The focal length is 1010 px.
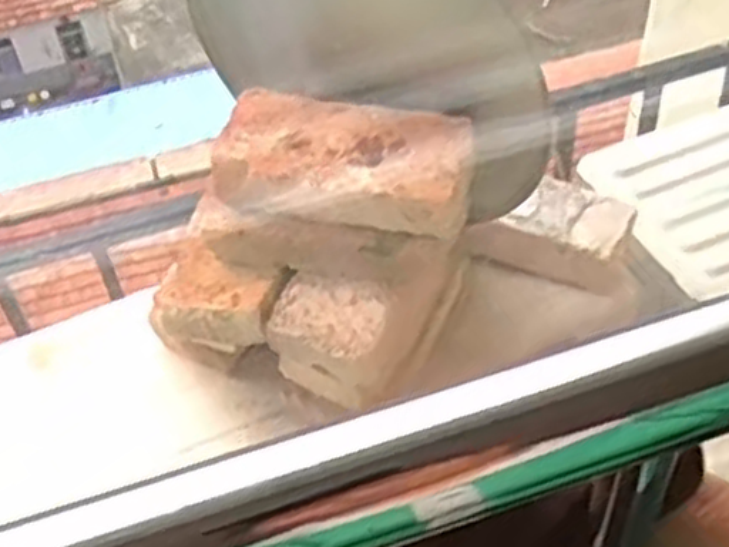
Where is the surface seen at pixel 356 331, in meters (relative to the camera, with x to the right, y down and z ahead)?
(-0.007, 0.054, 0.954)

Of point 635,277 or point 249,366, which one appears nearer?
point 249,366

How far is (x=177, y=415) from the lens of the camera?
3.781ft

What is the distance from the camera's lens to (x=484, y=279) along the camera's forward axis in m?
1.189

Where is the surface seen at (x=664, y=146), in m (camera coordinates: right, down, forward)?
(0.430, -0.183, 1.470)

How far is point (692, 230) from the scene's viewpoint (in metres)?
1.282

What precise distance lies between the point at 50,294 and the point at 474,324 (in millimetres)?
562

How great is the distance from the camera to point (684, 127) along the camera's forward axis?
148.4cm

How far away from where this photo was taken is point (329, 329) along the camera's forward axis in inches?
37.60

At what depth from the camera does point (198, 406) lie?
115.4cm

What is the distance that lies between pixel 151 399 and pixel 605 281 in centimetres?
53.6

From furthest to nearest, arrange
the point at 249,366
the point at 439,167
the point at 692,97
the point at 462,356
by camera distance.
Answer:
the point at 692,97 → the point at 462,356 → the point at 249,366 → the point at 439,167

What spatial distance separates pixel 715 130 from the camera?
147.7cm

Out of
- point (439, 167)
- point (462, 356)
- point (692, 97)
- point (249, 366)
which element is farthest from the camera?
point (692, 97)

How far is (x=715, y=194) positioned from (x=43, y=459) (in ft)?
2.905

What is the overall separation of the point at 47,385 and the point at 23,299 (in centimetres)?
24.7

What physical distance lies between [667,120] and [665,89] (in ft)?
0.146

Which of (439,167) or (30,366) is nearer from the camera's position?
(439,167)

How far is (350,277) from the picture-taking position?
97.9 centimetres

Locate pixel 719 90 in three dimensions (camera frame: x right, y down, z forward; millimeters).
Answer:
(510, -263, 1475)

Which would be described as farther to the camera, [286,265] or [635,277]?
[635,277]

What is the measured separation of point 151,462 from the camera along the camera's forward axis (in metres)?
1.160

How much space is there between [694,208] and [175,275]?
0.674m
